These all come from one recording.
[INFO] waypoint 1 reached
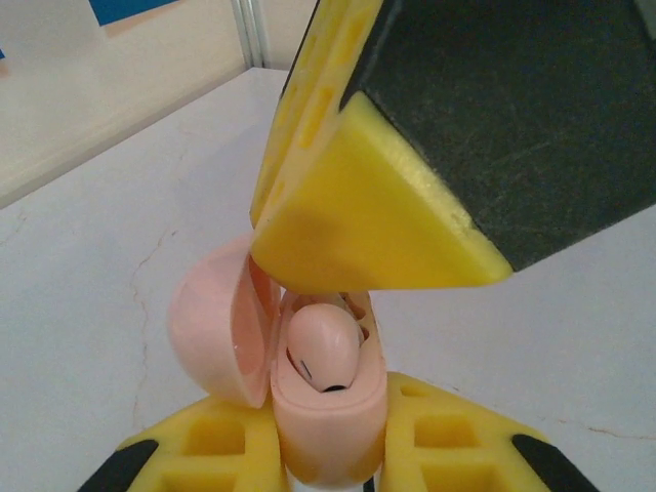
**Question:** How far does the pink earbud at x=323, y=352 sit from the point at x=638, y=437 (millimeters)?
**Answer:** 236

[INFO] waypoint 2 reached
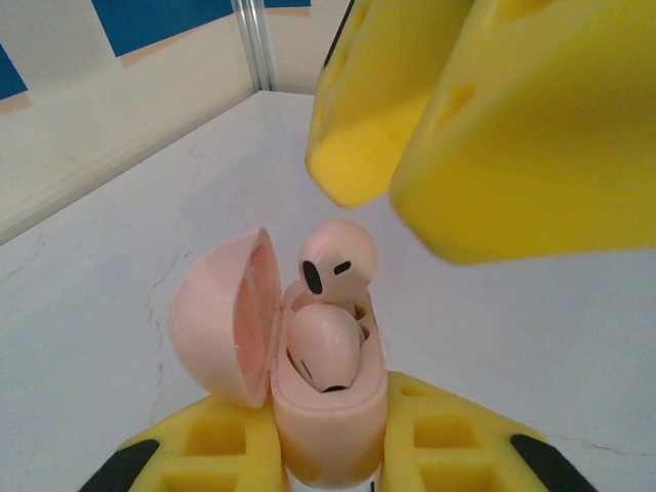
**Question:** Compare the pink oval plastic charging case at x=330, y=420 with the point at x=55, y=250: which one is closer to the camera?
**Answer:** pink oval plastic charging case at x=330, y=420

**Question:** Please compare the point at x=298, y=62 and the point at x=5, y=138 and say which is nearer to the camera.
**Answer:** point at x=5, y=138

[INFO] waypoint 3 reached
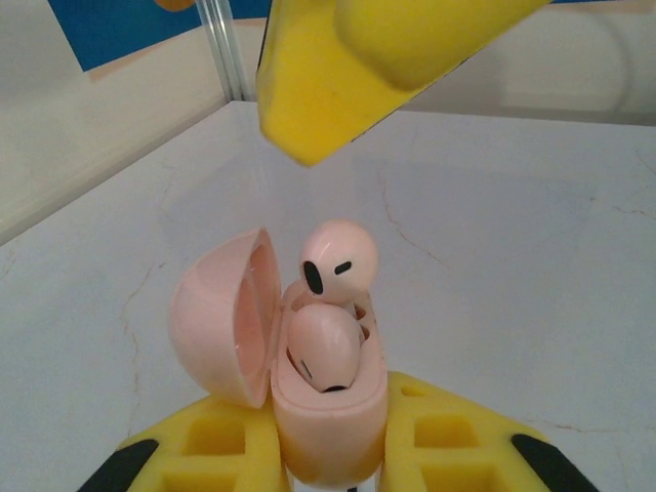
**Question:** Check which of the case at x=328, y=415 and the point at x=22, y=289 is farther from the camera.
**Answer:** point at x=22, y=289

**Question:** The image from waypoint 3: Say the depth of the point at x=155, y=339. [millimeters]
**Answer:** 326

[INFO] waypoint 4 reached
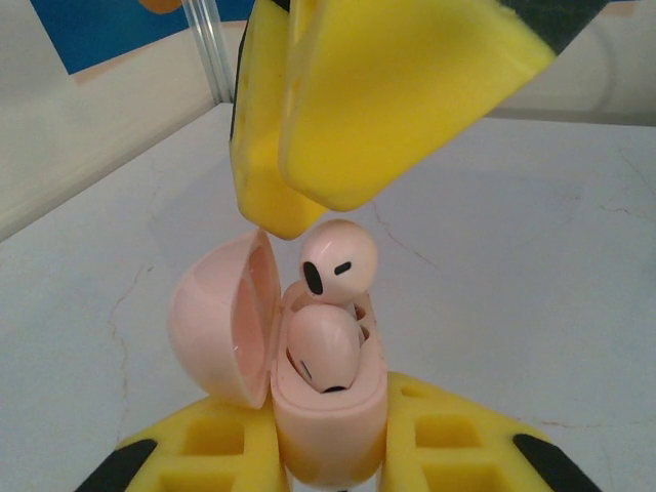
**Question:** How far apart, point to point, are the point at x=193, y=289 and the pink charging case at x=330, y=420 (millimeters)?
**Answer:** 30

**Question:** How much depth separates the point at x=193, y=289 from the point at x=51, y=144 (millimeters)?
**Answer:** 468

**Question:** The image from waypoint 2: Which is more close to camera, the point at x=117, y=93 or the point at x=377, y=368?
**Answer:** point at x=377, y=368

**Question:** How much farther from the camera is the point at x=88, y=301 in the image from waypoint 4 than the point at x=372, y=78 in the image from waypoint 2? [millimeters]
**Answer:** 289

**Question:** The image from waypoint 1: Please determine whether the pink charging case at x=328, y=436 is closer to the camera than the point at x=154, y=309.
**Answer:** Yep.

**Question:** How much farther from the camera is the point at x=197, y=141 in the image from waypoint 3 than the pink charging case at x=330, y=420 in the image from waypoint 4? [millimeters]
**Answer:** 569

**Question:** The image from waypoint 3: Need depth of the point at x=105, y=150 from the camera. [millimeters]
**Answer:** 592

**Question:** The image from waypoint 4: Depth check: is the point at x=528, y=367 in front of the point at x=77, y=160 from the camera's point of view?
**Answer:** Yep.

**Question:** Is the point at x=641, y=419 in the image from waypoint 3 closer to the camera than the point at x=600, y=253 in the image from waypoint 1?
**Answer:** Yep.

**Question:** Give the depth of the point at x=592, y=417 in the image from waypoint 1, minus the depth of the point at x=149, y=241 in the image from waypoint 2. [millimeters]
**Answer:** -205

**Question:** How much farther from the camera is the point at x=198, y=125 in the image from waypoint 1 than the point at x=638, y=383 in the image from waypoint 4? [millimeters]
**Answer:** 318

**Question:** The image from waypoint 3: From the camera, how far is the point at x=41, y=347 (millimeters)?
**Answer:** 335

